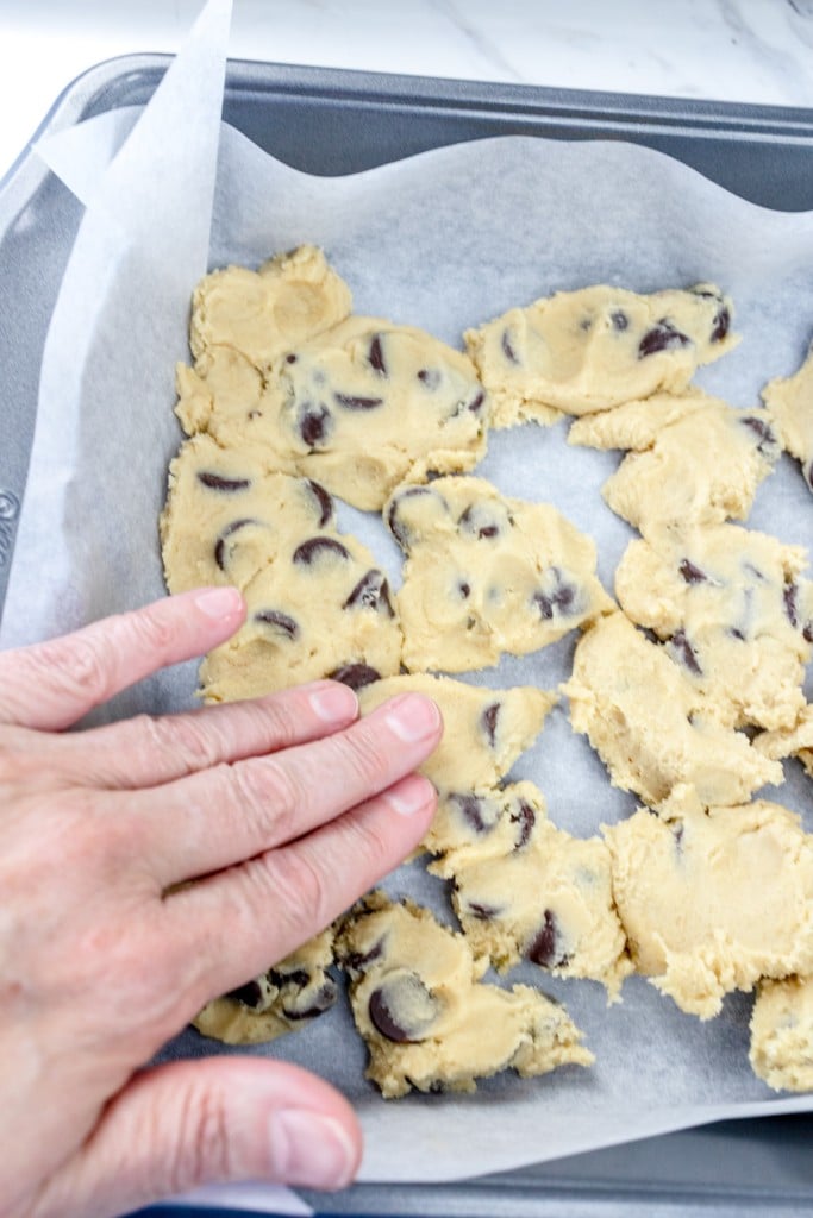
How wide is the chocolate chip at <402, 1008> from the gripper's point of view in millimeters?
15 mm
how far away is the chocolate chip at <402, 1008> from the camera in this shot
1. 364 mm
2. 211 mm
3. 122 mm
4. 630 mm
1. 364 mm
